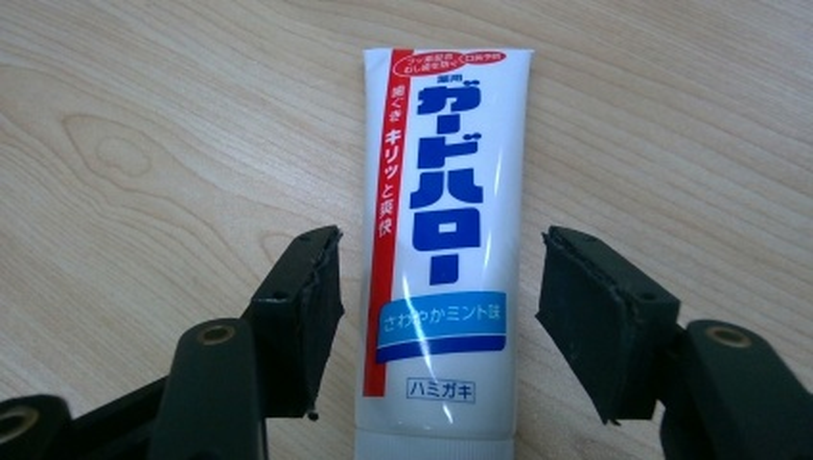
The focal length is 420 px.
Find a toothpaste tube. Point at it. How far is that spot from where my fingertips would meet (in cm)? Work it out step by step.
Where the fingertips would meet: at (438, 254), depth ≈ 11.2 cm
Toothpaste tube: at (436, 397), depth ≈ 10.3 cm
Ahead = object depth − fingertip depth = 10.3 − 11.2 = -0.9 cm
Right of the fingertips ≈ -0.1 cm
Down from the fingertips ≈ 3.5 cm
Straight-line distance = √(ahead² + right² + down²) = √((-0.9)² + (-0.1)² + 3.5²) = 3.6 cm
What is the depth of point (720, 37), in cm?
15.8
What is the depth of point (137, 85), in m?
0.17
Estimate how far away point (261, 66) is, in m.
0.17
